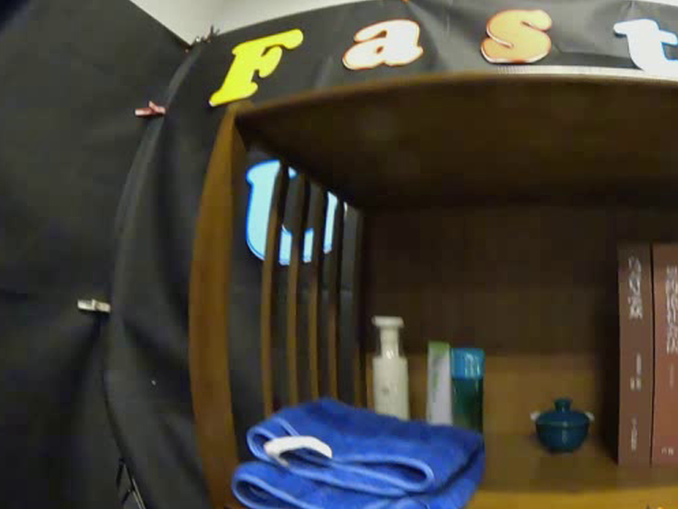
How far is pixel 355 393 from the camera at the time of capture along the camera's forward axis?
23.38 inches

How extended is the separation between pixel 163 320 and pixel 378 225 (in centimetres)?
77.3

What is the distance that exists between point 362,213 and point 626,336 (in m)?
0.42

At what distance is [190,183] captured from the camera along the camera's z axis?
1.24 metres

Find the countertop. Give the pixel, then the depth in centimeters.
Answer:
[610, 500], 25.9 centimeters

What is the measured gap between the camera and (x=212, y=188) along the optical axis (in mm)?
372

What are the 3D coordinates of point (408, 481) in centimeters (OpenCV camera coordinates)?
(3.7, 18.2, 27.9)

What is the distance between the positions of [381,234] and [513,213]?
19.8 cm

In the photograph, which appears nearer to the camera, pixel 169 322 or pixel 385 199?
pixel 385 199

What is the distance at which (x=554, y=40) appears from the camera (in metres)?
0.98

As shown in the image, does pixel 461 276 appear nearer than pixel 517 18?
Yes

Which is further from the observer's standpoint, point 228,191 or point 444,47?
point 444,47

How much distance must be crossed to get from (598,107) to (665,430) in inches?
14.47

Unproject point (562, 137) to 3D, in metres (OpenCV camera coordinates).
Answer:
(0.192, -0.132, 0.365)

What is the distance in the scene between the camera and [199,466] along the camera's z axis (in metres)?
1.06

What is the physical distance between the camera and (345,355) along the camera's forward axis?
61.7 centimetres

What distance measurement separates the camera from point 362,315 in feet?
2.11

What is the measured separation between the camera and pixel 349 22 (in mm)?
1236
